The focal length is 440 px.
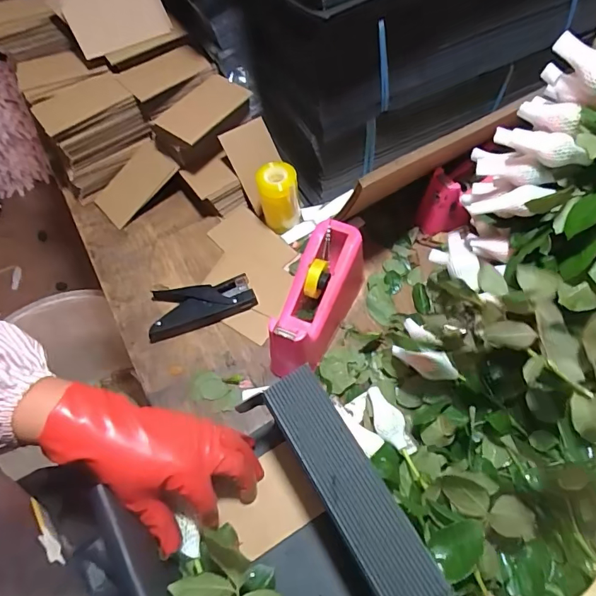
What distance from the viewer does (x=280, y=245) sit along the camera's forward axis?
2.328 ft

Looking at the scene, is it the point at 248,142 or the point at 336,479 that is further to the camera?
the point at 248,142

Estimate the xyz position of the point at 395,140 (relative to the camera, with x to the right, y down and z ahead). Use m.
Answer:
(0.163, -0.260, 0.707)

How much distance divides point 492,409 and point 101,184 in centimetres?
72.7

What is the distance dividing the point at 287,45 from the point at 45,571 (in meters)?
0.65

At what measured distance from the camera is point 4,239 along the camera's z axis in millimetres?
2031

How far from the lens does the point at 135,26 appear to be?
0.97 m

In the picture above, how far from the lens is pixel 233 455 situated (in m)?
0.43

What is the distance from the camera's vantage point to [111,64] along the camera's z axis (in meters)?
0.79

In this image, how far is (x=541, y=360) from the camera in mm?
387

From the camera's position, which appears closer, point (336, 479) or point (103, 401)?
point (336, 479)

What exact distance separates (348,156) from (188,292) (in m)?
0.32

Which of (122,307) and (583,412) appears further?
(122,307)

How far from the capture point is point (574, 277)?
1.370 ft

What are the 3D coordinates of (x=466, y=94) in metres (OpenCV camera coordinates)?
(0.271, -0.326, 0.675)

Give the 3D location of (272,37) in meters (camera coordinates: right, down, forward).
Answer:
(-0.038, -0.401, 0.670)

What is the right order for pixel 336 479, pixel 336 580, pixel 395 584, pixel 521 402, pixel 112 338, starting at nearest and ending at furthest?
pixel 395 584 < pixel 336 479 < pixel 336 580 < pixel 521 402 < pixel 112 338

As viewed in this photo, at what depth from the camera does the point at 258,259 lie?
70.4 centimetres

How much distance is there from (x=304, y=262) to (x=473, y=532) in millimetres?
362

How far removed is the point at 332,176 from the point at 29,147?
1.85m

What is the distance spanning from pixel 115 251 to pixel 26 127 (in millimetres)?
1486

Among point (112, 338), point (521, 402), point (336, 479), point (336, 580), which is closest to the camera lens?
point (336, 479)

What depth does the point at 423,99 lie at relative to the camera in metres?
0.65
